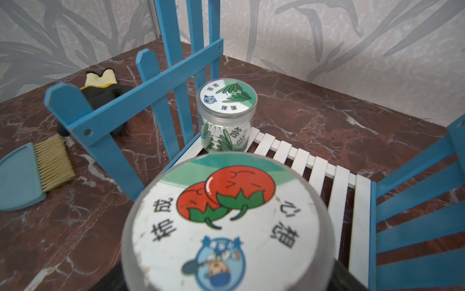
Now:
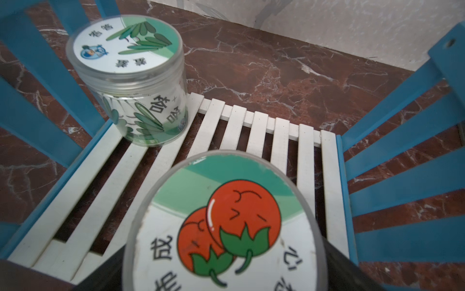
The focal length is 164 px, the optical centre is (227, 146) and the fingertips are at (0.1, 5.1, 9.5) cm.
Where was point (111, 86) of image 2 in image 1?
[214, 118]
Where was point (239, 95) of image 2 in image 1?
[286, 133]
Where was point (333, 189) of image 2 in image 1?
[361, 224]
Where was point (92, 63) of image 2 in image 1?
[209, 105]
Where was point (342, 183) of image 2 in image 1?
[371, 223]
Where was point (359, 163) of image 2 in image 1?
[388, 208]
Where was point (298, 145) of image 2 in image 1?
[333, 182]
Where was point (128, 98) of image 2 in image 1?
[221, 126]
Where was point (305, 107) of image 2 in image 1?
[345, 153]
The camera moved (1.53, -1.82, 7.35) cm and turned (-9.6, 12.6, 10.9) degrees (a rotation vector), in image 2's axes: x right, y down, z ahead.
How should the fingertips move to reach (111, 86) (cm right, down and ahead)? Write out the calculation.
Match in image 1: (214, 118)
Lens distortion: small
Corrected for the turn = (214, 118) rotated by (9.6, -12.6, -10.9) degrees = (167, 94)
Shift in x = 167 - 111 = 56 px
Pixels from centre = 167 - 227 = -60 px
Depth = (focal length * move right - pixels from centre * move ahead) / shift = (164 * 1.53 - (-60) * 7.35) / 56 = (250.92 - (-441)) / 56 = 691.92 / 56 = 12.4 cm
Right of the camera ≈ -8.8 cm
Down from the camera ≈ -4.3 cm
From the fingertips = (right, down, depth) - fingertips = (-8.8, -4.3, 12.4) - (0.1, 5.1, 9.5) = (-8.9, -9.4, 2.9) cm
Would the fingertips close on that exact spot? no
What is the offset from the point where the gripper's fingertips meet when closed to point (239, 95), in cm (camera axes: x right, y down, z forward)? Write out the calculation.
Match in image 1: (286, 133)
Lens distortion: small
Corrected for the turn = (286, 133) rotated by (9.6, -12.6, -10.9) degrees = (243, 99)
Shift in x = 243 - 239 = 4 px, too small to triangulate
Depth by eye ≈ 26.8 cm
Right of the camera ≈ 1.9 cm
Down from the camera ≈ -7.9 cm
From the fingertips = (right, down, depth) - fingertips = (1.9, -7.9, 26.8) - (0.1, 5.1, 9.5) = (1.8, -13.0, 17.3) cm
Would the fingertips close on that exact spot? no
